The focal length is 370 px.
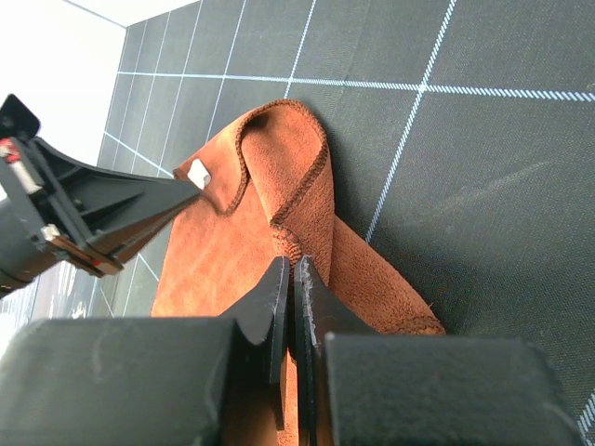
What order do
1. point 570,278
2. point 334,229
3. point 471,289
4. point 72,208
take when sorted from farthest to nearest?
point 72,208, point 334,229, point 471,289, point 570,278

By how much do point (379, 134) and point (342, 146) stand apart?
0.026 metres

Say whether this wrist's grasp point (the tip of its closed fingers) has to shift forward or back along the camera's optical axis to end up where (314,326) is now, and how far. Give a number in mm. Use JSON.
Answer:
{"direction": "back", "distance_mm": 69}

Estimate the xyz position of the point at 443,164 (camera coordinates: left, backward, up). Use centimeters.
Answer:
(-6.4, -16.1, 2.6)

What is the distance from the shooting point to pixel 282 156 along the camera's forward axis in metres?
0.226

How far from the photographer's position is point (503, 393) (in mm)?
31

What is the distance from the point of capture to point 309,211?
0.621 ft

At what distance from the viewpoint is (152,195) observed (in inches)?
10.36

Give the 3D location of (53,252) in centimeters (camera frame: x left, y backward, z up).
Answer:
(15.1, -22.2, -1.8)

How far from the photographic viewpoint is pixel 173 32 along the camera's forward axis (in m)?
0.449

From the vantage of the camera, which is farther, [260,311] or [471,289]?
[471,289]

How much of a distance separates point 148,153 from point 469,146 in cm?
41.0

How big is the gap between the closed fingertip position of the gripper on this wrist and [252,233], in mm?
123

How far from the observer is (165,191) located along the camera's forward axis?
26.6 cm

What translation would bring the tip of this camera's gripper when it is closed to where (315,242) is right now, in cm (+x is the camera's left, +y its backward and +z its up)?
(-1.1, -2.5, 0.9)

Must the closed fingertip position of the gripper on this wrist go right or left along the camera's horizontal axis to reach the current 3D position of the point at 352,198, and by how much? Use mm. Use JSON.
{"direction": "right", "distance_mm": 32}

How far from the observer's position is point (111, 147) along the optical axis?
612 mm

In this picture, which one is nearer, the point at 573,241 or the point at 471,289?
the point at 573,241

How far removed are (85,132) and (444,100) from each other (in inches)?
29.20

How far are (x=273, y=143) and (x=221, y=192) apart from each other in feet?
0.272

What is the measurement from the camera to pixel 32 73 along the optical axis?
0.637 metres

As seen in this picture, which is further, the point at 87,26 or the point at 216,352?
the point at 87,26

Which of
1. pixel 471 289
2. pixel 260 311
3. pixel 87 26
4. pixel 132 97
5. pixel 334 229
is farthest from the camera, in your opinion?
pixel 87 26

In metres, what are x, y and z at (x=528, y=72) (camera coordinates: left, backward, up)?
(-0.089, -0.139, 0.058)

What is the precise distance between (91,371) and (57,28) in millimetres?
814

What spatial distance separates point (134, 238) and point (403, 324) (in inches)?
7.75

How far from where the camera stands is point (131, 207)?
25.7 cm
